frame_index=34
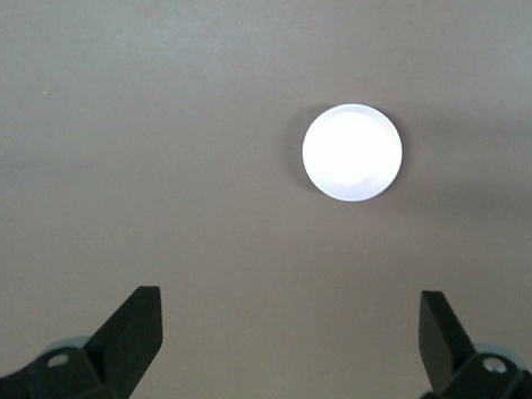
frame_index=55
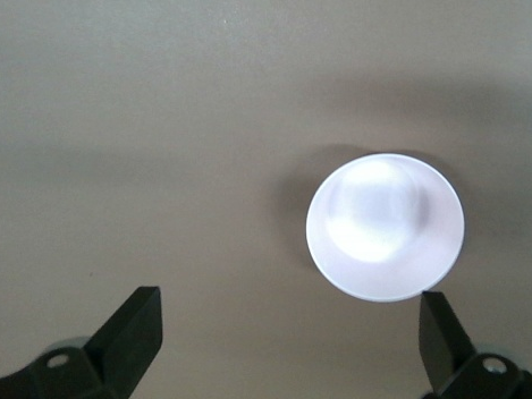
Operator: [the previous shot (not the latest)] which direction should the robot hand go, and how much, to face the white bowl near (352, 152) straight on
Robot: 5.3 centimeters right and 2.3 centimeters up to line up with the white bowl near (352, 152).
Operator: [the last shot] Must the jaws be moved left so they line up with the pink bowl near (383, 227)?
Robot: nope
